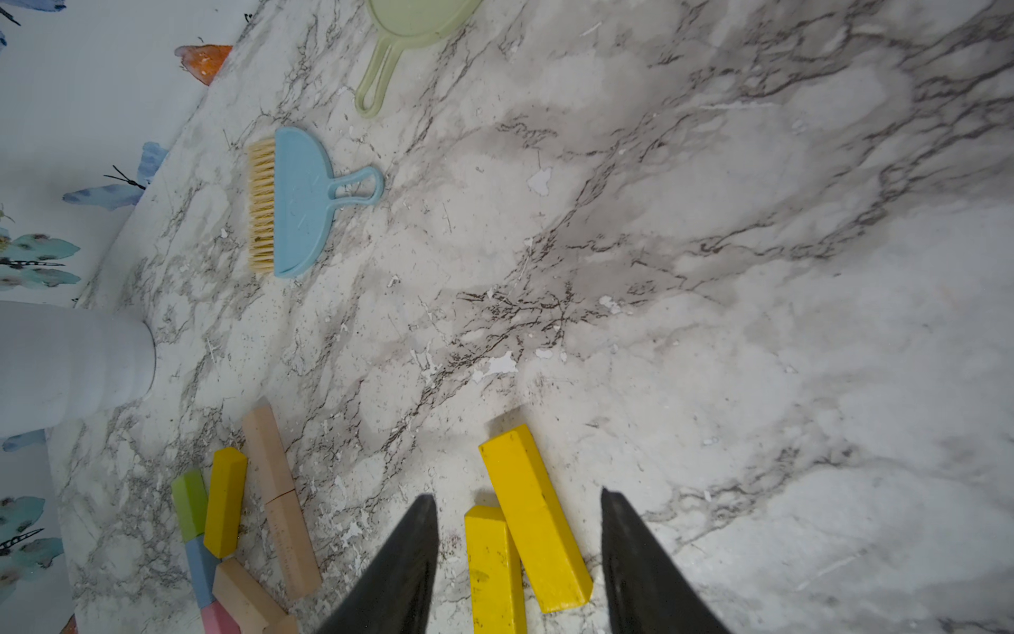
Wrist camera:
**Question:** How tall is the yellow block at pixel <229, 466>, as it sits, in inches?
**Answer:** 0.6in.

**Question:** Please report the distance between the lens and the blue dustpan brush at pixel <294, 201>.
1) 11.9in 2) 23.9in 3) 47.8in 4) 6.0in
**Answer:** 1)

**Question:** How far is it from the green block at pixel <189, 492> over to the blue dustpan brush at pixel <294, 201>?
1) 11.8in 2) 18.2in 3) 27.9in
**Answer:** 1)

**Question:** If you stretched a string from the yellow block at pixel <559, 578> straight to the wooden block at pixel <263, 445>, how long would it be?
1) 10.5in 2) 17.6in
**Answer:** 1)

